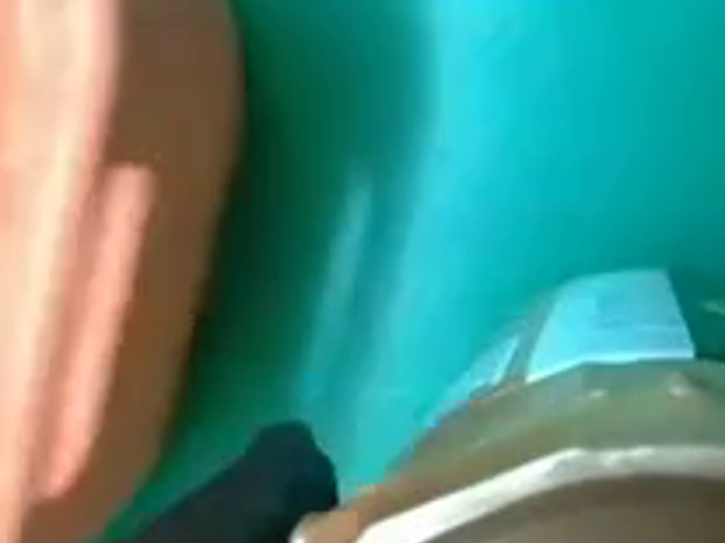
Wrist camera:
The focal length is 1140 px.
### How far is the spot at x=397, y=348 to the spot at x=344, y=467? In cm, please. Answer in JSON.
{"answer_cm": 2.6}

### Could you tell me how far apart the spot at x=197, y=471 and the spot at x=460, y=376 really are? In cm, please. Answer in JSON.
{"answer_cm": 5.7}

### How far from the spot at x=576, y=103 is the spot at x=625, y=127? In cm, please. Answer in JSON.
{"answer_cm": 1.0}

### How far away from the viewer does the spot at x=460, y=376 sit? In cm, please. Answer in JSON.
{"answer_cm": 21.0}

